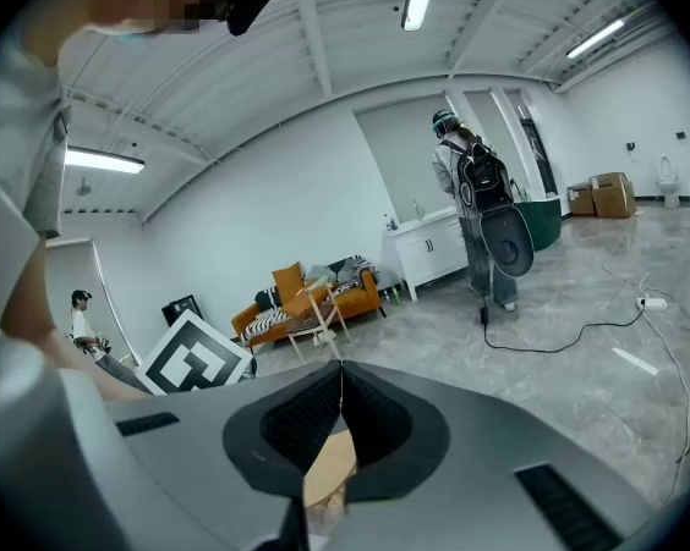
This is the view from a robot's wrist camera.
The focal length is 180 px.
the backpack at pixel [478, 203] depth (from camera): 1.05 metres
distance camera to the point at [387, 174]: 2.17 metres
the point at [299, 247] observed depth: 2.36 metres
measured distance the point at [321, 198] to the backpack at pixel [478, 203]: 1.76 metres
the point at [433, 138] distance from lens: 2.06 metres
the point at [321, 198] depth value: 2.22 metres
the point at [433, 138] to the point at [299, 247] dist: 2.42 metres
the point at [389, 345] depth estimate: 1.41 metres
